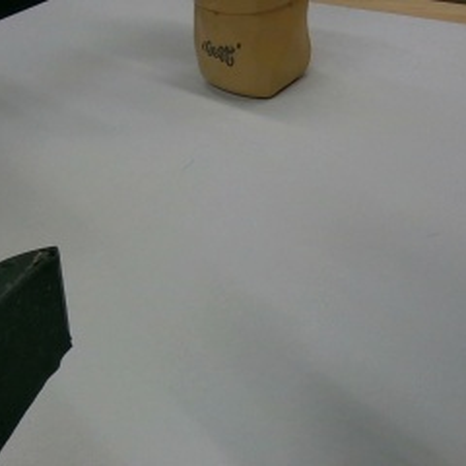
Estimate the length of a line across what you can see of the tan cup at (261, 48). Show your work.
Physical size ≈ 7.9 cm
Edge pixels: (197, 48), (309, 48)
Apparent size = 309 - 197 = 112 px
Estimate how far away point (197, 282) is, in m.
0.19
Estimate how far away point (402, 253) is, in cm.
18.4
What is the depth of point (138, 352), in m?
0.17
